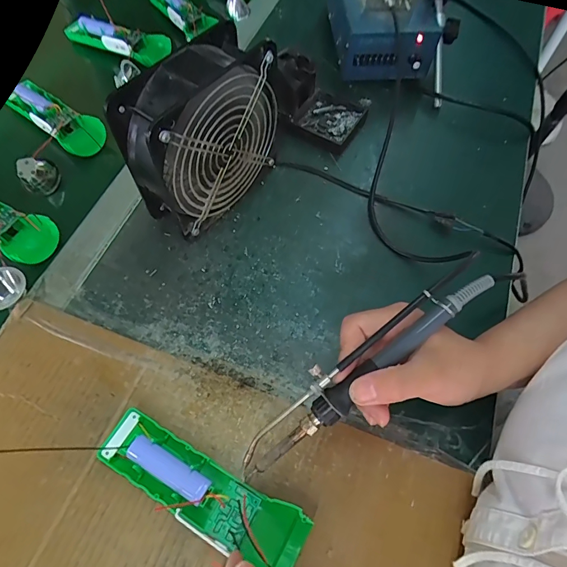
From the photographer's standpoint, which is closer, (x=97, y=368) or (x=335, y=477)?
(x=335, y=477)

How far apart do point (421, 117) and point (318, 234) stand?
0.171m

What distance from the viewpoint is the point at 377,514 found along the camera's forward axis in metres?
0.290

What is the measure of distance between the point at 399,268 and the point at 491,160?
192 millimetres

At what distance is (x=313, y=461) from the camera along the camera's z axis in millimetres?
309

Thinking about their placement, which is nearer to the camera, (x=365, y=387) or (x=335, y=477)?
(x=365, y=387)

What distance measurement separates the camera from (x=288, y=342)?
0.358 meters

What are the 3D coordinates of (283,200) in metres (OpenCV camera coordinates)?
(0.000, -0.088, 0.422)

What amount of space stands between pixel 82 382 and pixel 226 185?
0.700ft

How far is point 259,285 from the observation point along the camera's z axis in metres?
0.381

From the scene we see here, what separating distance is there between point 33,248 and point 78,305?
0.080m

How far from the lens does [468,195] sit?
53.6 cm

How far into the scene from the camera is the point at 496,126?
41.3cm

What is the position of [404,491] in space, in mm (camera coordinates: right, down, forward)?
(91, 156, 297)

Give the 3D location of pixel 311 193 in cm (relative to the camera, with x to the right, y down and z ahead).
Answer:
(2.9, -9.6, 42.1)

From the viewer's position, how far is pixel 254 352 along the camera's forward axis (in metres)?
0.352

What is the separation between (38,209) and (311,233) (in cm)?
29.5

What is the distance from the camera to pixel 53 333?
34.0cm

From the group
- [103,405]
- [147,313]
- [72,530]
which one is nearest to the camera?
[72,530]

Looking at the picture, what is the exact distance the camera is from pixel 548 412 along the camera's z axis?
0.240 meters

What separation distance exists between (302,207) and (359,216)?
60mm

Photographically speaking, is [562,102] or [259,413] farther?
[562,102]

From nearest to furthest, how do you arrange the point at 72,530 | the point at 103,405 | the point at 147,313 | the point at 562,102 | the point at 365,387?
the point at 365,387 → the point at 72,530 → the point at 103,405 → the point at 147,313 → the point at 562,102
